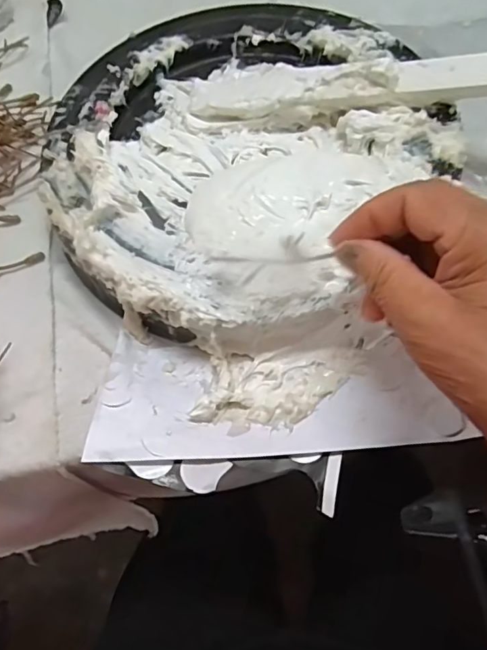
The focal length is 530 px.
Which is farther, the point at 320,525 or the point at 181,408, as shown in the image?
the point at 320,525

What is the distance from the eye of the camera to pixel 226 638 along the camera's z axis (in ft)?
1.994

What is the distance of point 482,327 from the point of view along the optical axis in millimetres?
196

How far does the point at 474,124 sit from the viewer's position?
1.345 feet

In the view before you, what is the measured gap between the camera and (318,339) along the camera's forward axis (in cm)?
32.3

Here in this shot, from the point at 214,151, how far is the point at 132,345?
5.83 inches

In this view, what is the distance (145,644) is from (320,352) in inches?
18.00

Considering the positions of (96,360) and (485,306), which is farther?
(96,360)

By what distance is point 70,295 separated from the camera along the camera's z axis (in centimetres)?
35.1

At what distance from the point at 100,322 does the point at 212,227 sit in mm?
96

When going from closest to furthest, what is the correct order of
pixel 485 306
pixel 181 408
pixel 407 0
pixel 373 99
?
pixel 485 306 → pixel 181 408 → pixel 373 99 → pixel 407 0

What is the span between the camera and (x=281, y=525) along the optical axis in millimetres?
648

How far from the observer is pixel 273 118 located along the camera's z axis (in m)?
0.371

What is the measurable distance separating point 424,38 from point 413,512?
0.395 meters

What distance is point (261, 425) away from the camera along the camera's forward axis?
303 mm

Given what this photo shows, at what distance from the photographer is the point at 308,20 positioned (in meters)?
0.403

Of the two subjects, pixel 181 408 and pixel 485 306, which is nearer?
pixel 485 306

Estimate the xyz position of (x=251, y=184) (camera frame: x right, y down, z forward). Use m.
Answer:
(0.005, -0.087, 0.325)

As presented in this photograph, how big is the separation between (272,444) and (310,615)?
1.348 ft

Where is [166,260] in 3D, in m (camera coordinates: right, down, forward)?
(-0.045, -0.038, 0.311)

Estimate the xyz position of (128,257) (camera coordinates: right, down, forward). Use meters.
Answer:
(-0.069, -0.041, 0.315)

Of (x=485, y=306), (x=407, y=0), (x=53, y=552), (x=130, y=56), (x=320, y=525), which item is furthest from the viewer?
(x=53, y=552)

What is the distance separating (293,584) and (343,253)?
0.505m
